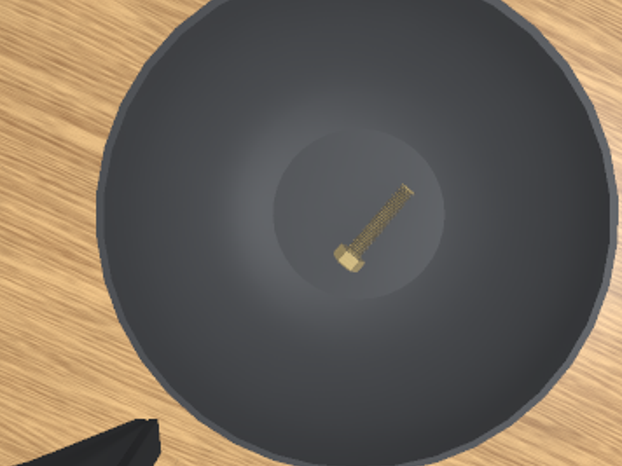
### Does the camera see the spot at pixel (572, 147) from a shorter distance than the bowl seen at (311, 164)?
Yep

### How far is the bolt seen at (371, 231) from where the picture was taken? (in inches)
About 12.0 in

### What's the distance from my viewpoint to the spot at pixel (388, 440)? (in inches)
About 11.1 in

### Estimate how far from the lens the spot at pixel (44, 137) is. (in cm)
About 32.5 cm

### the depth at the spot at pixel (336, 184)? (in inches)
About 12.2 in

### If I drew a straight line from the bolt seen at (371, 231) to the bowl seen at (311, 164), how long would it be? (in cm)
About 4.1 cm

